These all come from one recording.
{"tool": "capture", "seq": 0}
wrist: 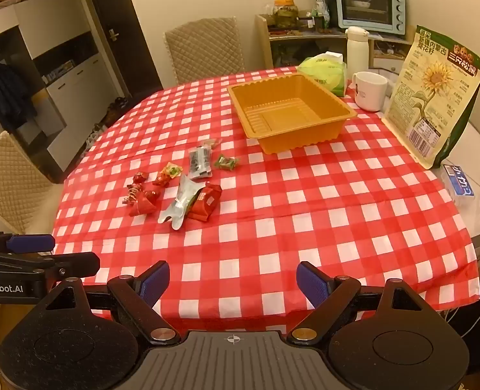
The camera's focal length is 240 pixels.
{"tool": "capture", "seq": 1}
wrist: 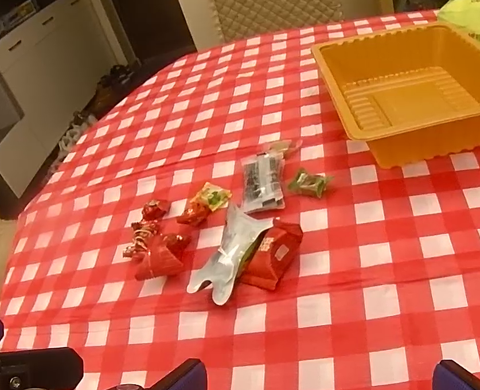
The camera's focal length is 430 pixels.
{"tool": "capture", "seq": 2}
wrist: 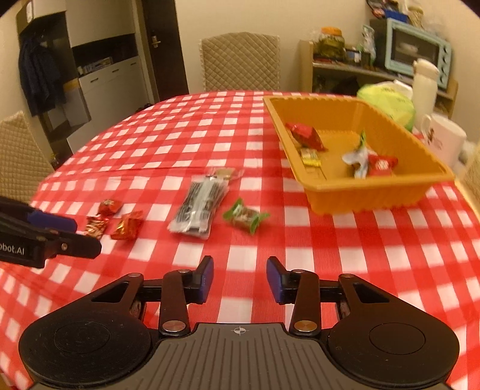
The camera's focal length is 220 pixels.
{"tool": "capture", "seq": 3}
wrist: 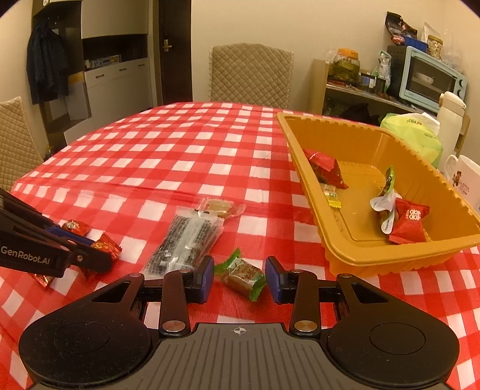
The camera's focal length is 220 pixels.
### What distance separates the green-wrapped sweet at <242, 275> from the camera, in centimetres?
16.6

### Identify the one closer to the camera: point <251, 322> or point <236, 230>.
point <251, 322>

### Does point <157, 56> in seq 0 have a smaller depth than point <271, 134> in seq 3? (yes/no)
No.

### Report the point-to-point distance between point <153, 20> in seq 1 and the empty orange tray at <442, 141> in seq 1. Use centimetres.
329.7

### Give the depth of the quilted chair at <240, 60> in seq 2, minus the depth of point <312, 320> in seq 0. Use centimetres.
96.2

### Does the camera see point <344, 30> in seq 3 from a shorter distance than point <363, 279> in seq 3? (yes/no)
No.

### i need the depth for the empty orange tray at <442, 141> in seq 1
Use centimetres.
40.5

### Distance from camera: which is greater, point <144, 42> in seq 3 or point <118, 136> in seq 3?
point <144, 42> in seq 3

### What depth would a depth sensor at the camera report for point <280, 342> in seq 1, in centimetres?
32.9

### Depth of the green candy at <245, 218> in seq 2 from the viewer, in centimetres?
23.4

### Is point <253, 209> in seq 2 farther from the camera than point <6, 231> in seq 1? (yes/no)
No.

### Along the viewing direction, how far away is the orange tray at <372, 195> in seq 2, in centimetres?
21.2

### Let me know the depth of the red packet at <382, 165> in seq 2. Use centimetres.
25.5

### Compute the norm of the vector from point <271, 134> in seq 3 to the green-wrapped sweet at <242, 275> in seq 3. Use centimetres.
31.8

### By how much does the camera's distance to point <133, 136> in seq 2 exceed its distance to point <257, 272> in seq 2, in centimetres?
26.0

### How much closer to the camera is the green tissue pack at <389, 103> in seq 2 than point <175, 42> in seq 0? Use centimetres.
82.4

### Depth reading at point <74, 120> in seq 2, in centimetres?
178.0

